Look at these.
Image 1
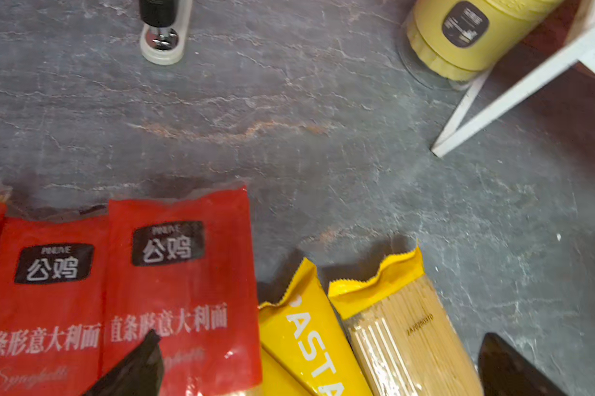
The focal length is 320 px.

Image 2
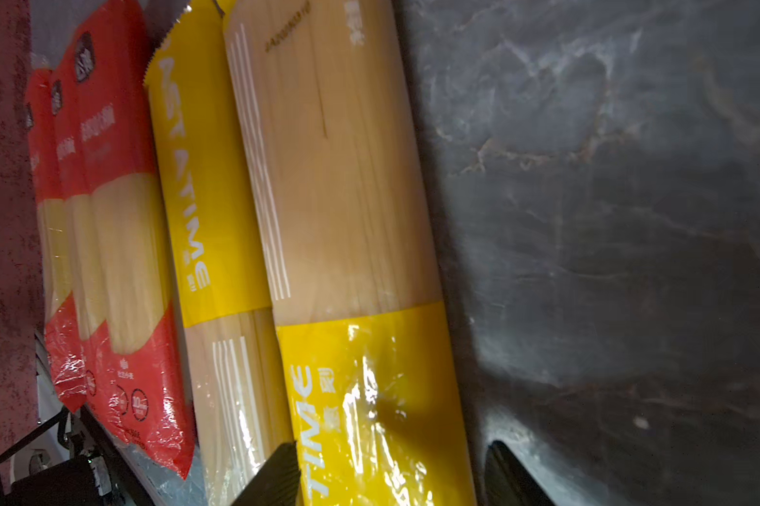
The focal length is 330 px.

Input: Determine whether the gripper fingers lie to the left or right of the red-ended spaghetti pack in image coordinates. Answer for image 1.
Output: right
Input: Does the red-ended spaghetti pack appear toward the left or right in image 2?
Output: left
